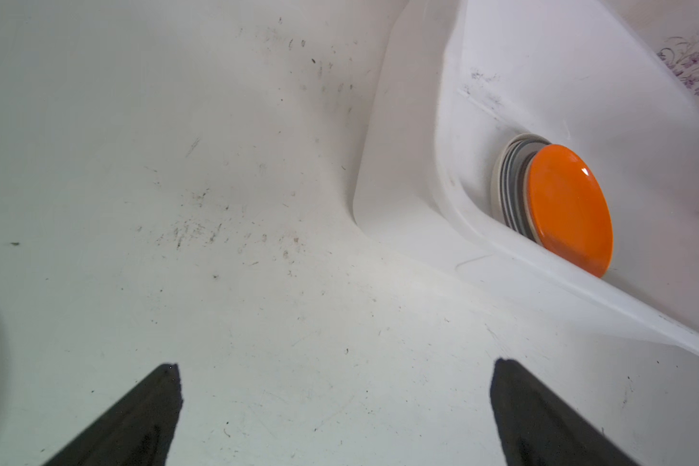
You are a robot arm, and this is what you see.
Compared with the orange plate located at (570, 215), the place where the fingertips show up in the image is lower.
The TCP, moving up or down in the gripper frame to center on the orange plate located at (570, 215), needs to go 106 millimetres down.
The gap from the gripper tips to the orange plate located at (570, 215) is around 404 millimetres.
